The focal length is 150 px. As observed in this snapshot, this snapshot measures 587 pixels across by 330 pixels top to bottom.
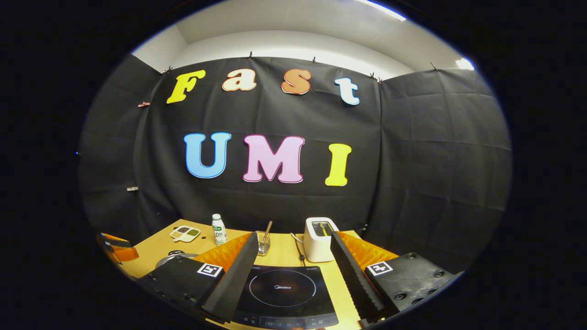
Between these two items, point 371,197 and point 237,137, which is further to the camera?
point 371,197

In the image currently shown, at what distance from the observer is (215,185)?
0.866m

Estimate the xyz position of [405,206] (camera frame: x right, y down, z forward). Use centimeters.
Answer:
(79.5, 30.2, 79.6)

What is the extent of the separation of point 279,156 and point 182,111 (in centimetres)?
84.0

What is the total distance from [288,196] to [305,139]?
45.1cm

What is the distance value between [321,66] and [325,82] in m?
0.215

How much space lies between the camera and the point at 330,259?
49.5 centimetres

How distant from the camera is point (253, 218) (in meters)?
0.921

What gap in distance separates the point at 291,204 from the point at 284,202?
0.052 m

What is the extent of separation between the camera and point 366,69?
40.15 inches

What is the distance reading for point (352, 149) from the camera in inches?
40.41

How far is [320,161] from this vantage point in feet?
3.236

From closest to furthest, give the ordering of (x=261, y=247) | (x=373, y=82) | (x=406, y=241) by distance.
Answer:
(x=261, y=247) < (x=406, y=241) < (x=373, y=82)

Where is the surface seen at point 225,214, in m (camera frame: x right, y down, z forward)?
(-0.473, 0.356, 0.890)

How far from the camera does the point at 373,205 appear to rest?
42.46 inches

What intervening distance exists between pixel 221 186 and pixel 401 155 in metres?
1.306

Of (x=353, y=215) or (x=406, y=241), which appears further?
(x=353, y=215)

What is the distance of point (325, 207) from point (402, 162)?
0.702 m

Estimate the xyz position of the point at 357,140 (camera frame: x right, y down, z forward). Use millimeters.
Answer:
(490, -249, 1032)

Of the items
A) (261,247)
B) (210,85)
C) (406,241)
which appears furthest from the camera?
(210,85)

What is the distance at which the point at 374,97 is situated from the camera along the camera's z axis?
40.88 inches

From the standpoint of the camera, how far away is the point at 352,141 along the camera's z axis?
1024mm

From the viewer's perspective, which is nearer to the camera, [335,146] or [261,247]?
[261,247]
